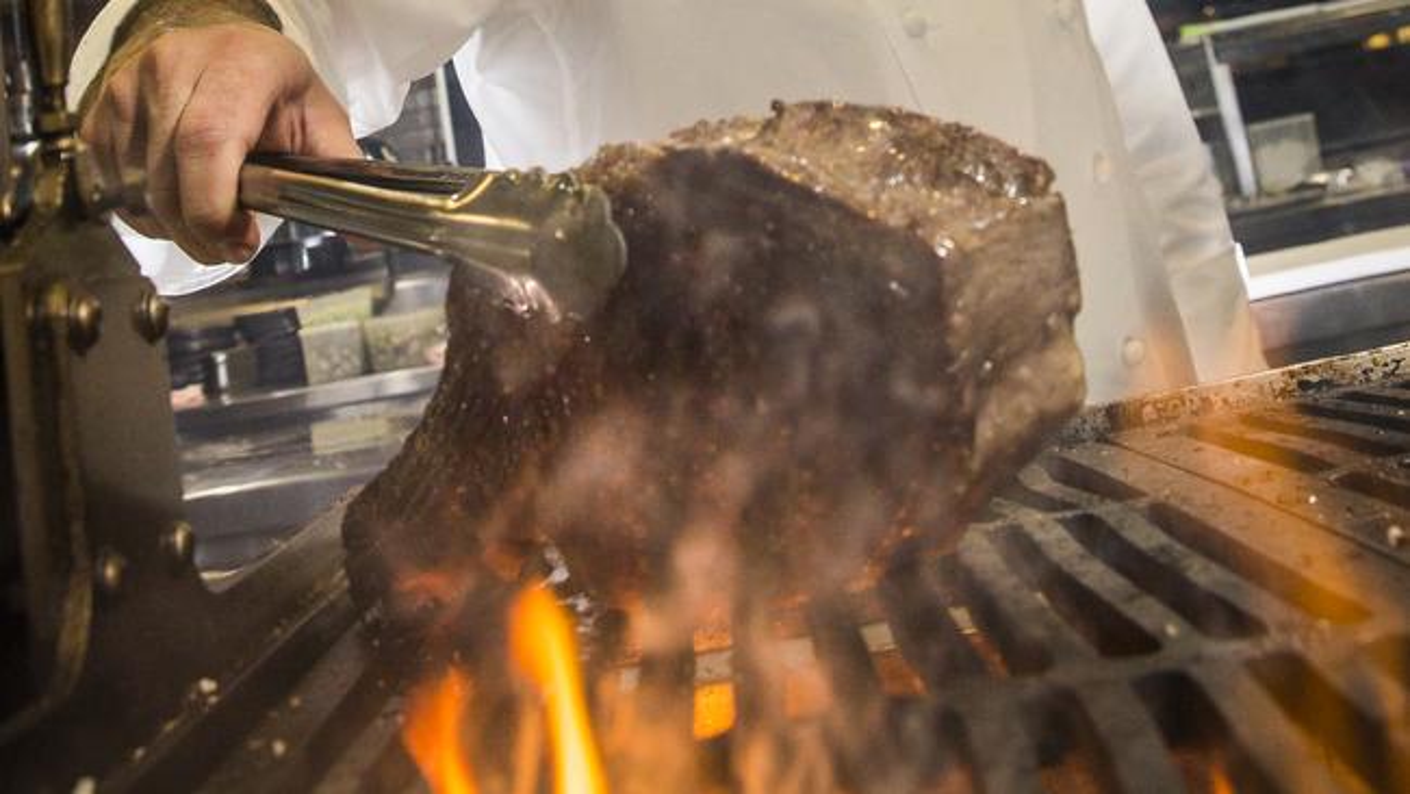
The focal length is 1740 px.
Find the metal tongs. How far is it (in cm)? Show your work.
Pixel: (463, 224)
Endpoints: (241, 172), (623, 263)
Apparent span = √((623 − 241)² + (263 − 172)²) = 393 px
Physical span ≈ 15.0 cm
Depth = focal length × physical span / apparent span = 1740 × 15.0 / 393 = 66.4 cm
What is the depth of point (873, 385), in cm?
68.9
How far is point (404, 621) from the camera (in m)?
0.760
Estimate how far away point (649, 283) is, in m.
0.724
